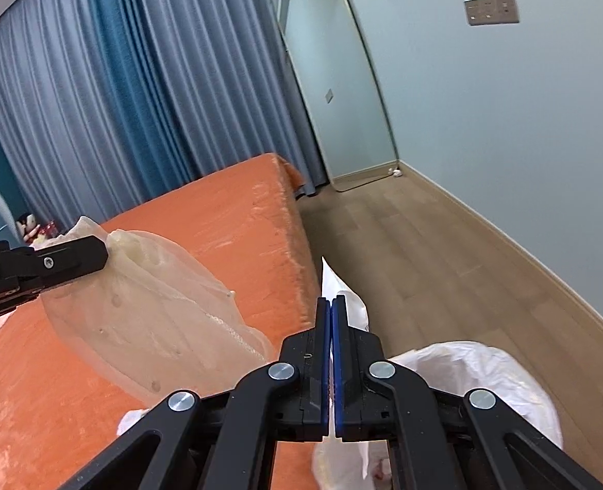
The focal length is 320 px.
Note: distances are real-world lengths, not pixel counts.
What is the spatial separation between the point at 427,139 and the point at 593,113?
1075mm

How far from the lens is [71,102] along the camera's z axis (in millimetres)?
1644

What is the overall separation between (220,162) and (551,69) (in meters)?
1.884

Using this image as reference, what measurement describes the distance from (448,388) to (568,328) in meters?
0.747

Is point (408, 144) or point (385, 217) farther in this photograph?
point (408, 144)

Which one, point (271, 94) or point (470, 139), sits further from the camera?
point (271, 94)

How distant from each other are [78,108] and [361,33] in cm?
200.7

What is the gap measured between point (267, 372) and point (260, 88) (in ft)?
6.642

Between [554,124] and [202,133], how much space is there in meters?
1.887

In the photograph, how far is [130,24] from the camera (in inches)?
57.48

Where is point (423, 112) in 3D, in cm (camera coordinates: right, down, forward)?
(60.9, -67.3, 144.0)

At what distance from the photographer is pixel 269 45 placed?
1.703 metres

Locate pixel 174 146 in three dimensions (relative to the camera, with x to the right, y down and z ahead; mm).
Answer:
(-834, -622, 1896)

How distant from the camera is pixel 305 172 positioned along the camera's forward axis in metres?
2.076

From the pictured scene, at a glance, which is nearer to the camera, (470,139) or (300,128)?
(470,139)

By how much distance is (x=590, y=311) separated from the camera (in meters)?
0.674

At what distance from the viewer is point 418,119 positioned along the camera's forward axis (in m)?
1.526

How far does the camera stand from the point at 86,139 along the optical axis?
1.798 m

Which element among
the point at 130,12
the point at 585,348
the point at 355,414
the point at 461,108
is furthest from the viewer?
the point at 130,12

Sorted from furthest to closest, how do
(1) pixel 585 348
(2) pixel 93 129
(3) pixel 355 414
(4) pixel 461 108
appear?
1. (2) pixel 93 129
2. (4) pixel 461 108
3. (1) pixel 585 348
4. (3) pixel 355 414

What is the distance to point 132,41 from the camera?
1.522m

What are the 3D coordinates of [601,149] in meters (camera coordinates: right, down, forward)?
(0.729, -0.227, 0.496)

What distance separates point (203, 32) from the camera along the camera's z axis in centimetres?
159.0
